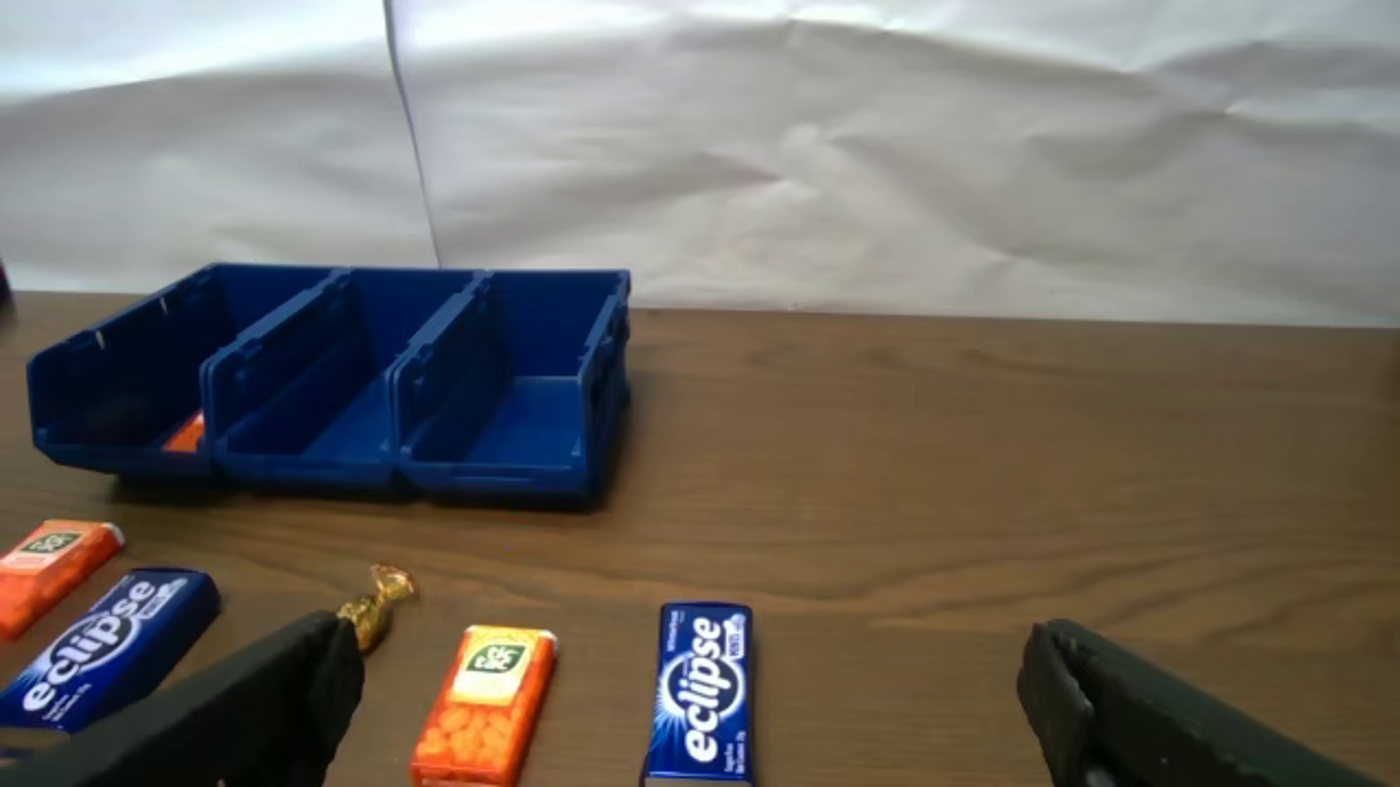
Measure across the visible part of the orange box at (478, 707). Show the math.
Physical span ≈ 3.8 cm
Edge pixels: (440, 694), (533, 726)
Span in pixels = √((533 - 440)² + (726 - 694)²) = 98 px
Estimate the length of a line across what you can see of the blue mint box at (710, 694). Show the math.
Physical span ≈ 3.4 cm
Edge pixels: (657, 694), (751, 694)
Span in pixels = 751 - 657 = 94 px
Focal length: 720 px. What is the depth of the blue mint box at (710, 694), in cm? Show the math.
Distance from the camera = focal length × physical span / span in pixels = 720 × 3.4 / 94 = 26.0 cm
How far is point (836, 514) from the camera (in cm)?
38.6
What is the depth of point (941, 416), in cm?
47.3
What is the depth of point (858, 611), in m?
0.33
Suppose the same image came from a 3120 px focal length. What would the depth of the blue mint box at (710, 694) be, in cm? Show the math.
Distance from the camera = focal length × physical span / span in pixels = 3120 × 3.4 / 94 = 112.9 cm
